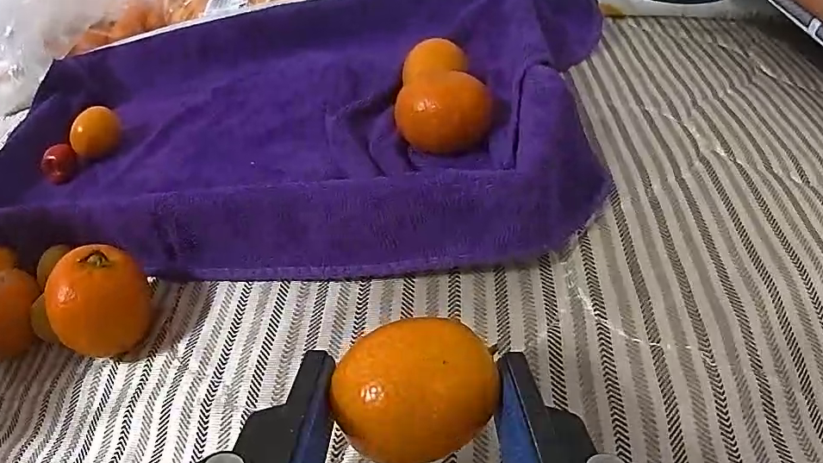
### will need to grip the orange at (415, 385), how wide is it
3.4cm

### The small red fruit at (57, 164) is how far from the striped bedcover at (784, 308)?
37.3cm

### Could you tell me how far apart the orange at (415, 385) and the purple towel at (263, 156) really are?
18.5cm

